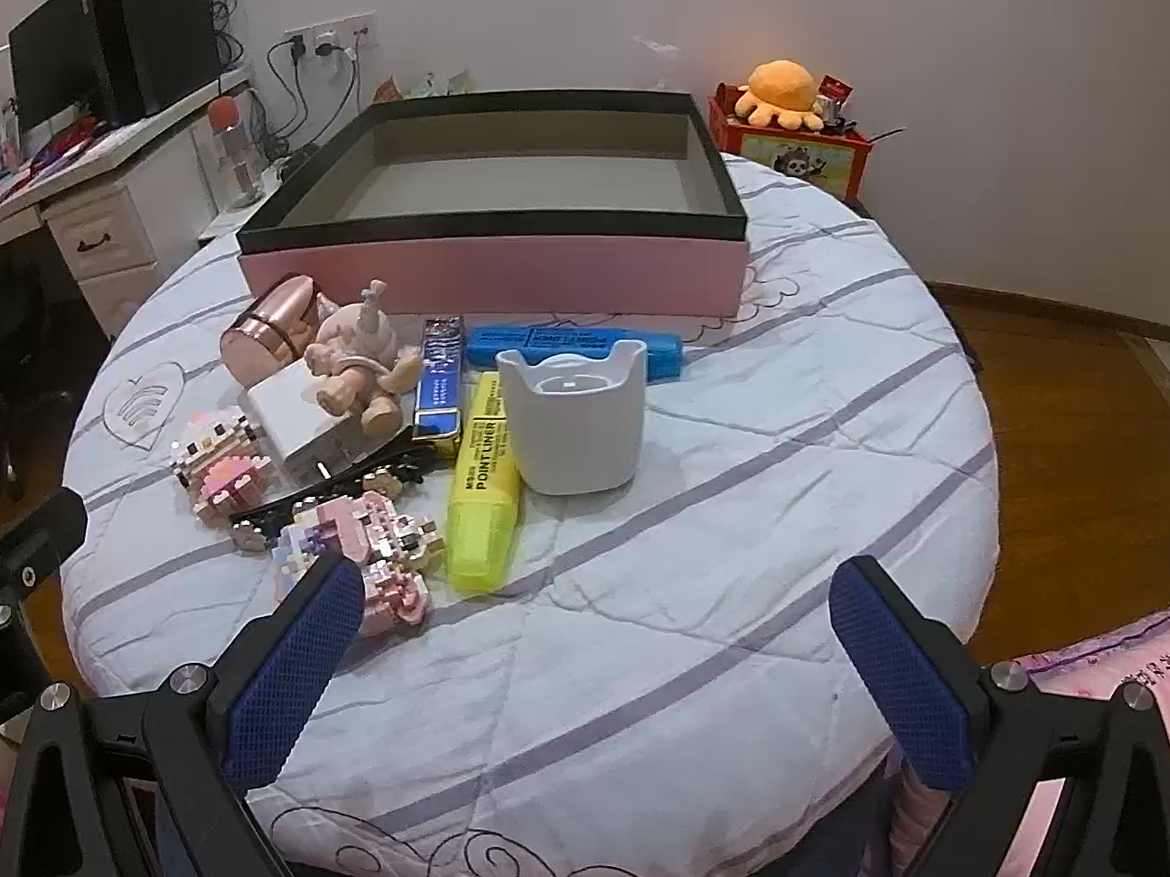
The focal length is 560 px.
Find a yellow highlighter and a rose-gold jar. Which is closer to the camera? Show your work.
Yellow highlighter: pixel (485, 475), depth ≈ 21.0 cm
Rose-gold jar: pixel (275, 328), depth ≈ 23.7 cm
Compare the depths: 21.0 < 23.7
Answer: yellow highlighter
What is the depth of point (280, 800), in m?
0.127
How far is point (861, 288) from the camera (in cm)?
31.6
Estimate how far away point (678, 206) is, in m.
0.381
